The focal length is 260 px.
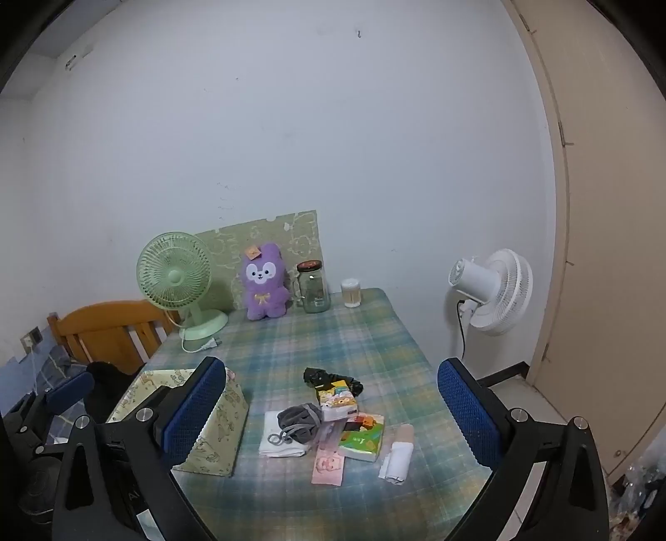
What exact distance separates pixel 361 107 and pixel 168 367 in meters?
0.931

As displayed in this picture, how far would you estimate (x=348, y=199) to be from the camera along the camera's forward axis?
75.4 centimetres

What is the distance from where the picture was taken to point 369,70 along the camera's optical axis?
0.595 m

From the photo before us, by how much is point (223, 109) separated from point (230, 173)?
223 mm

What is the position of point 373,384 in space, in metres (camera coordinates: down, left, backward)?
(0.177, -0.077, -0.437)

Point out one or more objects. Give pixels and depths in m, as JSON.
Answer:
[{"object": "white roll", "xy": [398, 458], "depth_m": 0.274}, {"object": "grey pouch", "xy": [301, 418], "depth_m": 0.317}, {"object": "black scrunchie", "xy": [321, 378], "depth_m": 0.424}, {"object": "pink cloth", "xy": [328, 465], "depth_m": 0.285}, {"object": "folded white cloth", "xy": [281, 451], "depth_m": 0.306}]

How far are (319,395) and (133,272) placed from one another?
2.760 feet

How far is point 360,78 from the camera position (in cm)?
60.6

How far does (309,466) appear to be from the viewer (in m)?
0.295

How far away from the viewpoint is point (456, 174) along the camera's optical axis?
0.745 metres

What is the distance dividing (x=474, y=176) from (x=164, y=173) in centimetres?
106.4

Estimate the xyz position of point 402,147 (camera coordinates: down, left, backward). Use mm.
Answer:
(-443, -226, -704)

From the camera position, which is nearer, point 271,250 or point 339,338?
point 339,338

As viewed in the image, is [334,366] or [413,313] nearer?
[334,366]

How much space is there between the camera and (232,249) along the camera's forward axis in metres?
0.775

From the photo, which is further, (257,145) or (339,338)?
(257,145)

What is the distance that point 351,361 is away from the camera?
516 mm

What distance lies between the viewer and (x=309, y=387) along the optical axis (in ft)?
1.494
